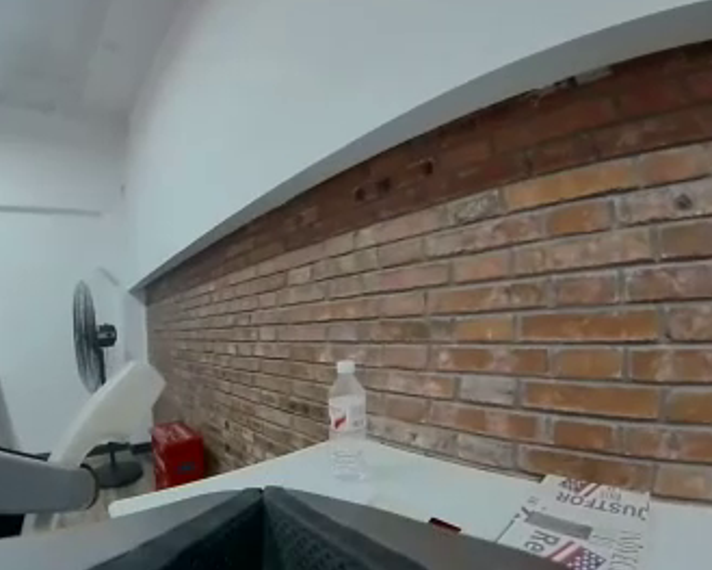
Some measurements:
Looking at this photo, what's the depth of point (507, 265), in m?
0.622
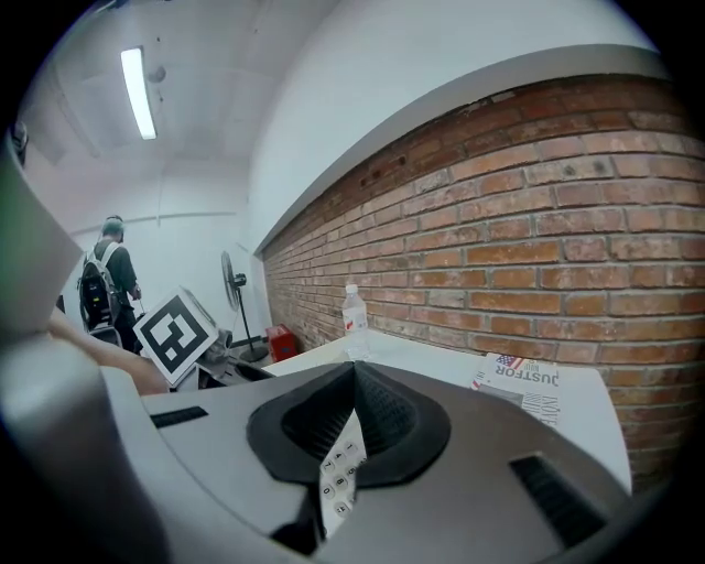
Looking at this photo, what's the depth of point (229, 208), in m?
2.159
